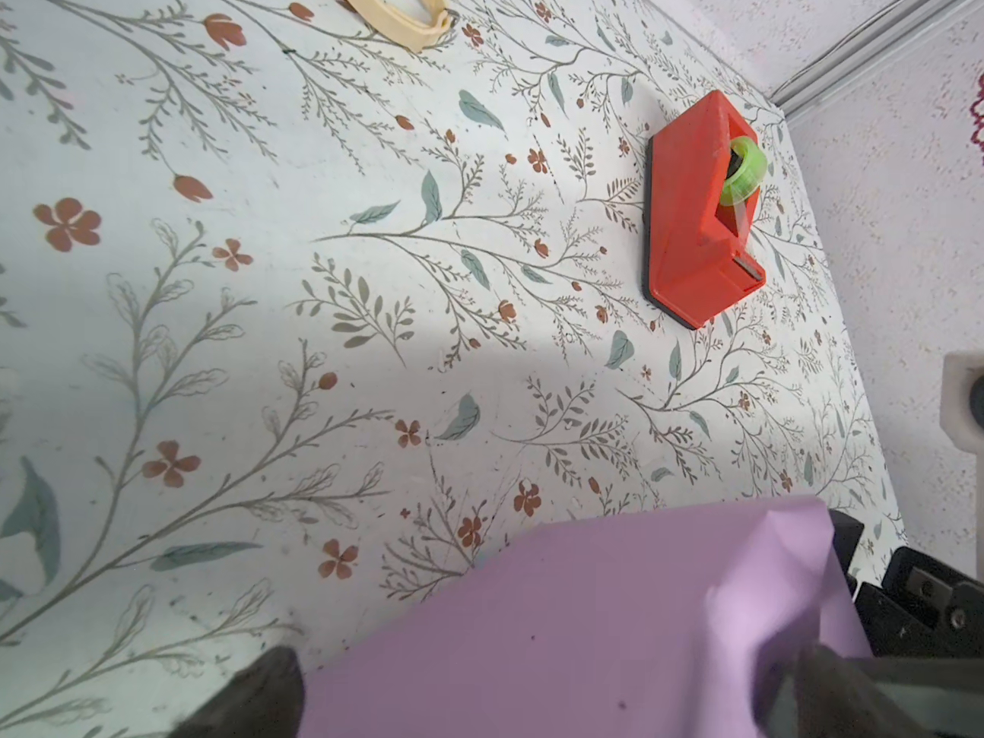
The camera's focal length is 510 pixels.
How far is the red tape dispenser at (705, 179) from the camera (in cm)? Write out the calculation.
True size ≈ 16.3 cm
Endpoints: (705, 324), (706, 95)
Apparent size = √((706 - 705)² + (324 - 95)²) = 229 px
Depth = focal length × true size / apparent size = 510 × 16.3 / 229 = 36.3 cm
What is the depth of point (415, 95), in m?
0.276
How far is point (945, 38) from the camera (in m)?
0.618
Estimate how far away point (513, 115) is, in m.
0.325
